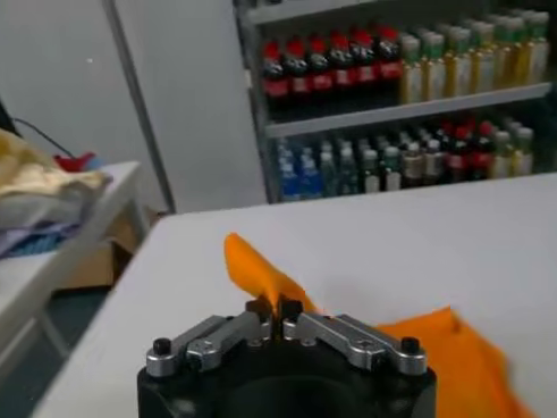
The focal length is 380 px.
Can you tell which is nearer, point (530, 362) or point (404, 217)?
point (530, 362)

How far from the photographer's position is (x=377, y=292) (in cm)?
43.3

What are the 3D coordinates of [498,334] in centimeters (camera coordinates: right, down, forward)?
(20.6, 11.8, 36.3)

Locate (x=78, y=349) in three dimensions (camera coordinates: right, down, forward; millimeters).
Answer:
(-235, 165, 419)

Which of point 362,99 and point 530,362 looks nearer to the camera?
point 530,362

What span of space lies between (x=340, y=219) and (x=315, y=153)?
0.864 meters

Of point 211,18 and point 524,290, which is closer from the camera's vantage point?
point 524,290

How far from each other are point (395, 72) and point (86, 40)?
138.7 cm

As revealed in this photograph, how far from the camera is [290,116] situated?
4.192 ft

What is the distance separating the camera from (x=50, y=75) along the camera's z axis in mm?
1754

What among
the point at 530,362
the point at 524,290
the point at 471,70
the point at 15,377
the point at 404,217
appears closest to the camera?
the point at 530,362

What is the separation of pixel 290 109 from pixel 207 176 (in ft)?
2.788

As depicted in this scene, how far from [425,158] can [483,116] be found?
33.5 cm

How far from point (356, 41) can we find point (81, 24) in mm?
1276

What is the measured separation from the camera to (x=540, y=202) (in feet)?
1.765

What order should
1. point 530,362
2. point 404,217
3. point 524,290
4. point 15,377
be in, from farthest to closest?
1. point 15,377
2. point 404,217
3. point 524,290
4. point 530,362

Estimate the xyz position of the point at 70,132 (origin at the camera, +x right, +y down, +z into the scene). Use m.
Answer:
(-1.094, -0.403, 1.892)

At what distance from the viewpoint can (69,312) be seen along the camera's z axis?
5.447 feet

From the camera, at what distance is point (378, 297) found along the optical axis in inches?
16.83

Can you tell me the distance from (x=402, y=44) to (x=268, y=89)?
433mm

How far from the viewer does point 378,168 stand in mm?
1374

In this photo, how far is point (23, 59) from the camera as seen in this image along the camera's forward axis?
5.649 feet

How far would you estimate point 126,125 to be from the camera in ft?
6.135
